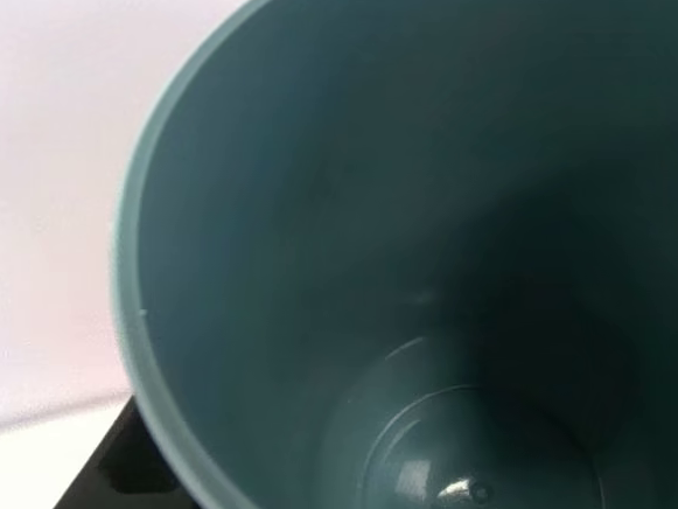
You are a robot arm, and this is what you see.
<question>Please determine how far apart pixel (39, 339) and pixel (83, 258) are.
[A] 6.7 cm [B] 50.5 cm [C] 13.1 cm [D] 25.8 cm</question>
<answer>[A]</answer>
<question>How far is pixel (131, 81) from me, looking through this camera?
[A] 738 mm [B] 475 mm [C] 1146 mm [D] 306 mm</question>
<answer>[D]</answer>
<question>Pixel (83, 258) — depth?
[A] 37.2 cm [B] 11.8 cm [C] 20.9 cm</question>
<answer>[A]</answer>
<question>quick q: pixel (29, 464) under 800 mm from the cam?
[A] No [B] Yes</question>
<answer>[B]</answer>
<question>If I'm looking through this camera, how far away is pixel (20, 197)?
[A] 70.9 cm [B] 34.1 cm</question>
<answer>[B]</answer>
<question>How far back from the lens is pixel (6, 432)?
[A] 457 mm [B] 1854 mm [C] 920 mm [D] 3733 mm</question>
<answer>[A]</answer>
